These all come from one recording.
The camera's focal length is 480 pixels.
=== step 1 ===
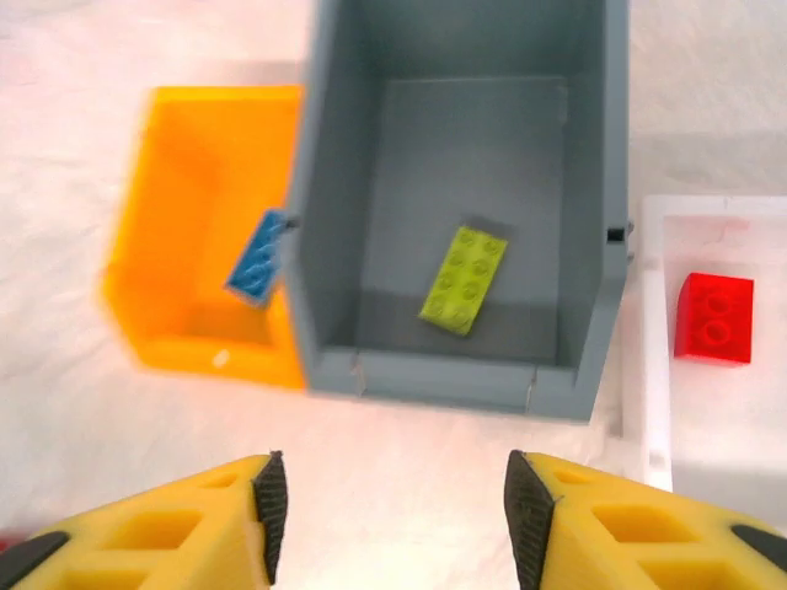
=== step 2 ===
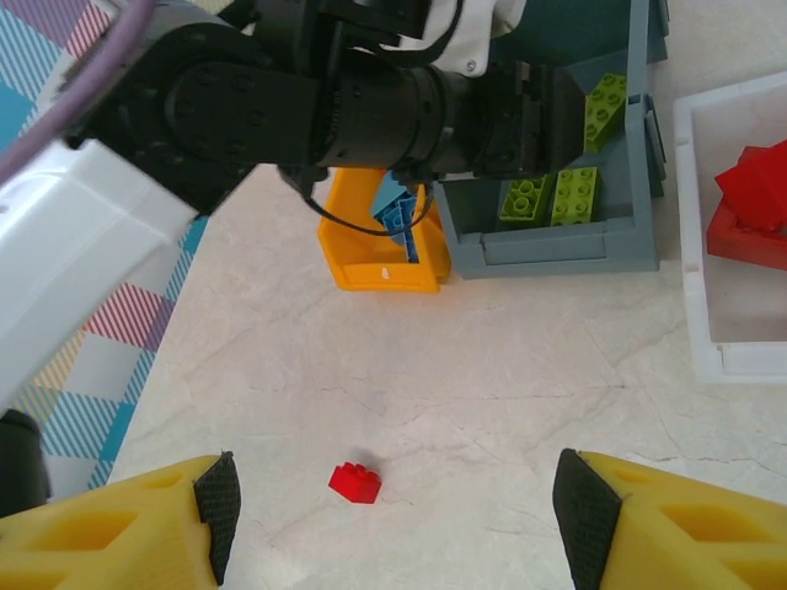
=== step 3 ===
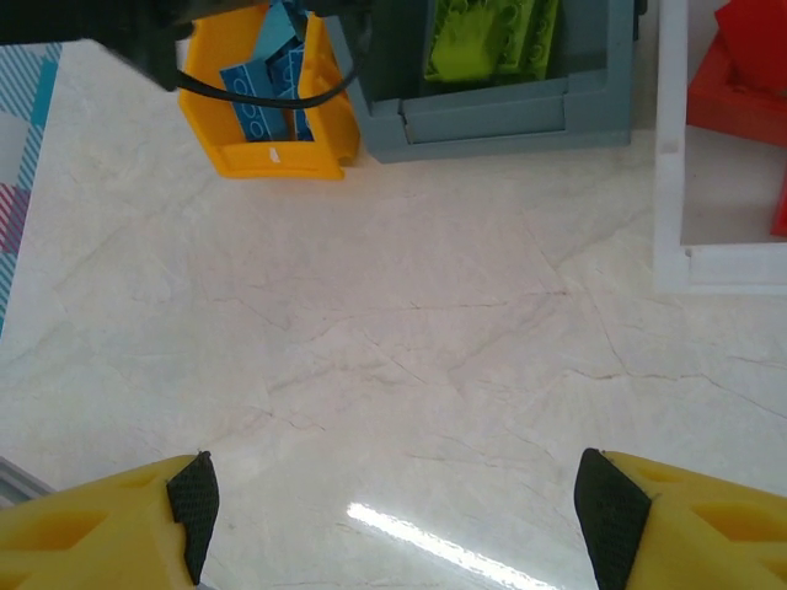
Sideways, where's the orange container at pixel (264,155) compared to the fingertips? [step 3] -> Approximately 3.7 inches left.
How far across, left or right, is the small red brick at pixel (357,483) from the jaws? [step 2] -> Best guess: 1.1 inches left.
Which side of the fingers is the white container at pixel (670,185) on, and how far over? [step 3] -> 4.6 inches right, roughly.
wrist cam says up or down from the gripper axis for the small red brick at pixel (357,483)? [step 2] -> Should be down.
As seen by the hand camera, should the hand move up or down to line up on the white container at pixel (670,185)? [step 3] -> The answer is up.
